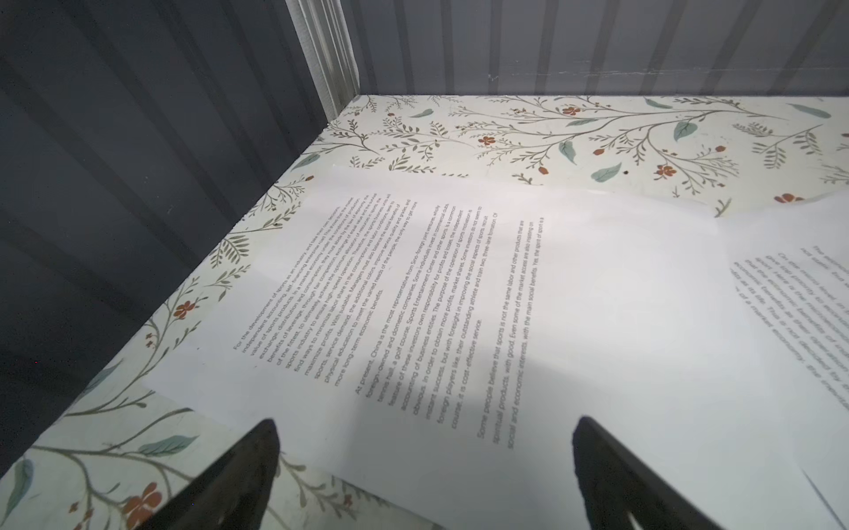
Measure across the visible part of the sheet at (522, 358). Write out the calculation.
Physical span ≈ 30.2 cm
Edges: (198, 330), (763, 380)
Span in pixels = √((763 - 198)² + (380 - 330)²) = 567 px
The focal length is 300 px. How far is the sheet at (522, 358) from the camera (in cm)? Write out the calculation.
Distance = focal length × physical span / span in pixels = 300 × 30.2 / 567 = 16.0 cm
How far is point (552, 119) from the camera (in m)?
0.288
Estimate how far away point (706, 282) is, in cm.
16.6
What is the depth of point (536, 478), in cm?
12.2
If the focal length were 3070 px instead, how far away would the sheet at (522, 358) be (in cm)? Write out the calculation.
Distance = focal length × physical span / span in pixels = 3070 × 30.2 / 567 = 163.5 cm
